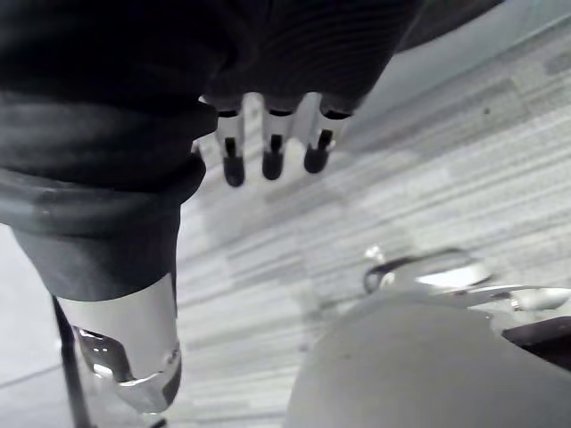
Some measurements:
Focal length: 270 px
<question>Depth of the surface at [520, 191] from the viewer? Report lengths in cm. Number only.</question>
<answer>42.6</answer>
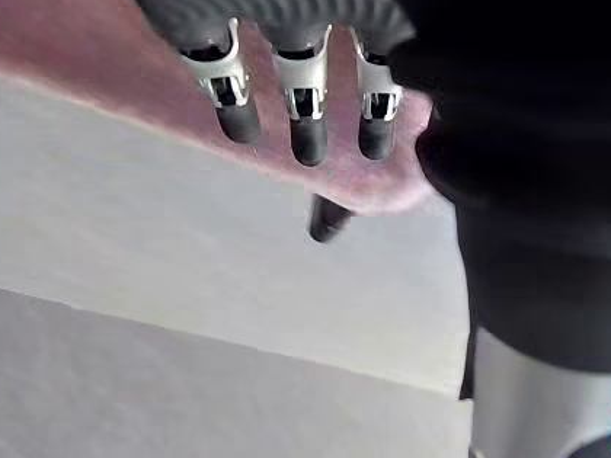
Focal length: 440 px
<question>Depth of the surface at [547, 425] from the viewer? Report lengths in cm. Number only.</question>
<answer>9.5</answer>
